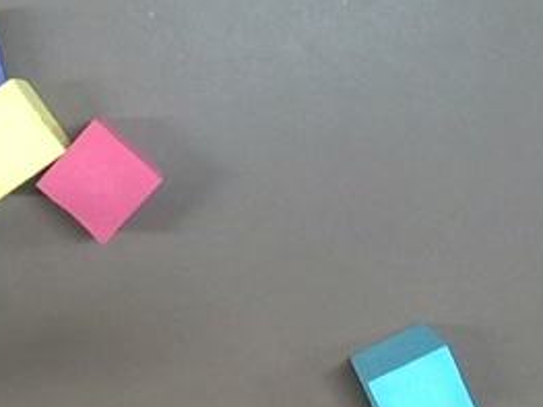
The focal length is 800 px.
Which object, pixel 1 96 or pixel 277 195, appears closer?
pixel 1 96

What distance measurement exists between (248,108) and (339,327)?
7.02 inches

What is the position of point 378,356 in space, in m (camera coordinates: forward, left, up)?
(0.600, -0.078, -0.113)

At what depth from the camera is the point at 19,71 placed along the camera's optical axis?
21.87 inches

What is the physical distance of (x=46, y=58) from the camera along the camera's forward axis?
55.7 cm

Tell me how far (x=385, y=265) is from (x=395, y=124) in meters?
0.10

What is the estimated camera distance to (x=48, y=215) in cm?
57.2

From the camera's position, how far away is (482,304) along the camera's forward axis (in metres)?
0.62

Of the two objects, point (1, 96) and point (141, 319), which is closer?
point (1, 96)

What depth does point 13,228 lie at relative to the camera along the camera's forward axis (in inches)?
22.42

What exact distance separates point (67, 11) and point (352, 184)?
9.43 inches

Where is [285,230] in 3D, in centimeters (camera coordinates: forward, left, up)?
(59.6, -0.9, -2.0)

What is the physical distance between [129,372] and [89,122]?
198mm

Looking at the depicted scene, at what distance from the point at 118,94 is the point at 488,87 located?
267 millimetres

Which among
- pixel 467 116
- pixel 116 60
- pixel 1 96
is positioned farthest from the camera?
pixel 467 116

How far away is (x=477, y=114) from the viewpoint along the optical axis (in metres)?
0.60

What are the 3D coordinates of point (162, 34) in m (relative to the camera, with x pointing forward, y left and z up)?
(0.565, 0.078, 0.120)

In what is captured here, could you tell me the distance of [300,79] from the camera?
58.3 centimetres

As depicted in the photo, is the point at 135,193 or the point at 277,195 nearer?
the point at 135,193

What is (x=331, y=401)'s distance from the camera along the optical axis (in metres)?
0.62

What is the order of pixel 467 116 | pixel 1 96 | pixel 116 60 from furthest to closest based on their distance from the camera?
pixel 467 116
pixel 116 60
pixel 1 96

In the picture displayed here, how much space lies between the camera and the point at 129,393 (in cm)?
59.6

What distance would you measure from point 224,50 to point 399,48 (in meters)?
0.13
